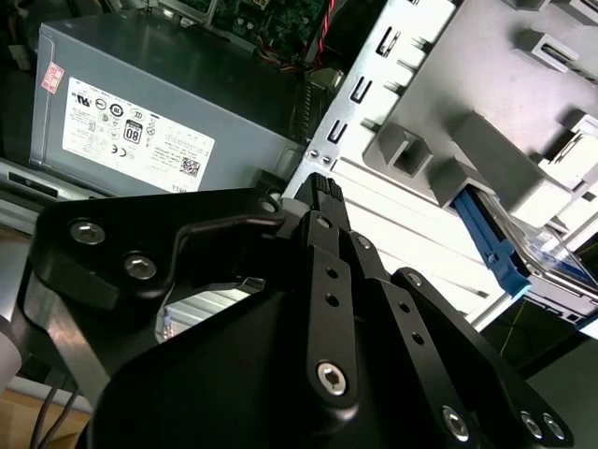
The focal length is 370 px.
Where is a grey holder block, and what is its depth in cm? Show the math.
Pixel: (536, 44)
Edges: (522, 33), (566, 63)
Size in pixels = sqrt((566 - 522)**2 + (63 - 33)**2) = 53 px
Actual size ~ 4.1 cm
Distance = focal length * actual size / size in pixels = 370 * 4.1 / 53 = 28.6 cm
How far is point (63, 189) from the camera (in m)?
0.21
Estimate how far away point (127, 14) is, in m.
0.24
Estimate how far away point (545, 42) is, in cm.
27.9
